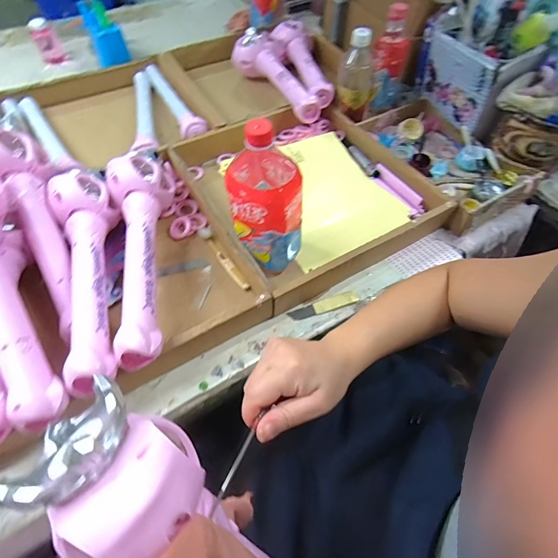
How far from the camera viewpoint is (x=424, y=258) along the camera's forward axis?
1.810 ft

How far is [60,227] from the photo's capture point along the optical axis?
19.30 inches

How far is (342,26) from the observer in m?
0.813

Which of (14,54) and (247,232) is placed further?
(14,54)

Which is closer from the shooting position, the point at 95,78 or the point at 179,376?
the point at 179,376

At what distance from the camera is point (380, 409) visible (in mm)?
487

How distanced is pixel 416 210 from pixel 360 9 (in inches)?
20.04

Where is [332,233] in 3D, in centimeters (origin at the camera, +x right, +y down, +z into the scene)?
(9.0, -7.7, 57.7)

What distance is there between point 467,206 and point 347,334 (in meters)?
0.431

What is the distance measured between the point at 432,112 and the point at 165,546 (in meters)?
0.833

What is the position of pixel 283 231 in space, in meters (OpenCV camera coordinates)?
(0.006, -0.062, 0.447)

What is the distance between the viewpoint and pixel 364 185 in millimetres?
633

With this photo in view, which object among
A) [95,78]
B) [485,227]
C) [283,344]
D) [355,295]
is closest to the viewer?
[283,344]

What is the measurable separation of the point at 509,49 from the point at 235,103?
1.710 feet

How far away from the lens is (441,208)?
1.762 feet

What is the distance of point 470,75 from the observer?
610 mm

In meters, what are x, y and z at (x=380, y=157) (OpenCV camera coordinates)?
(0.196, -0.235, 0.658)

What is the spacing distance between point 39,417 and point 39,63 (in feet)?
3.099

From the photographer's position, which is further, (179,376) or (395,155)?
(395,155)

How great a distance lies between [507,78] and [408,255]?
0.364 m

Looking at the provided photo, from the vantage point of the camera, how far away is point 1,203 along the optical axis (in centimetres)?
43.2

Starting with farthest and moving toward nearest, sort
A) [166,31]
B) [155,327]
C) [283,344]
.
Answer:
[166,31], [155,327], [283,344]

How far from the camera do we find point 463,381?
1126mm
